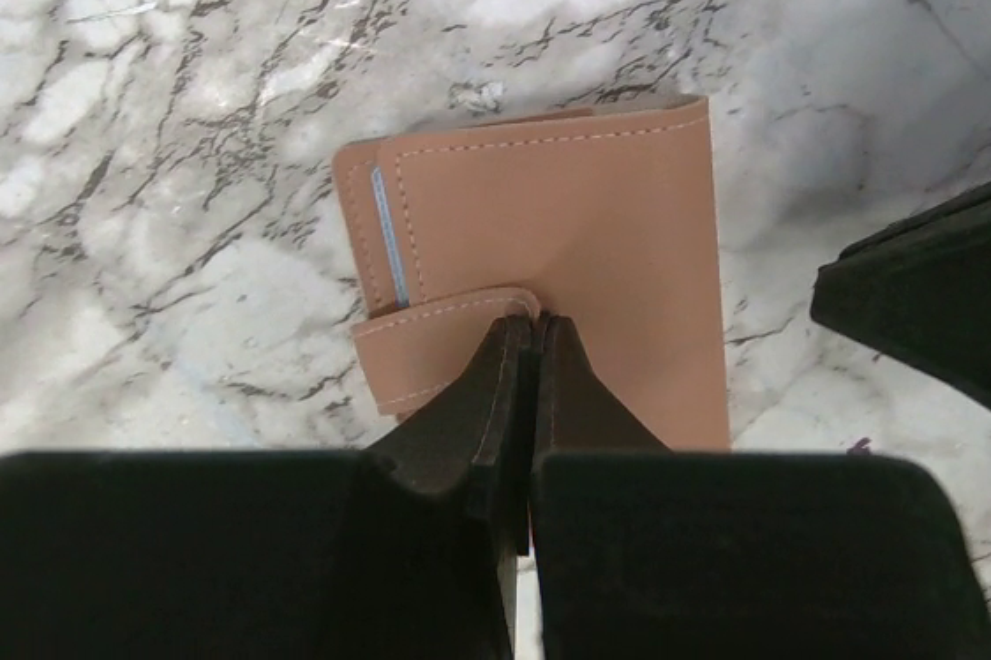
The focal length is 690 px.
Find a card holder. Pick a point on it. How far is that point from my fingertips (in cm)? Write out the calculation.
Where the fingertips would meet: at (538, 332), depth ~ 14.9 cm
Card holder: at (573, 214), depth ~ 14.3 cm
Forward = object depth - fingertip depth = 14.3 - 14.9 = -0.6 cm
Right of the fingertips ~ 0.8 cm
Down from the fingertips ~ -2.5 cm
Straight-line distance = sqrt(forward**2 + right**2 + down**2) = sqrt((-0.6)**2 + 0.8**2 + (-2.5)**2) = 2.7 cm
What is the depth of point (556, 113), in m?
0.144
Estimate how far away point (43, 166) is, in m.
0.143
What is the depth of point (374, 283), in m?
0.154
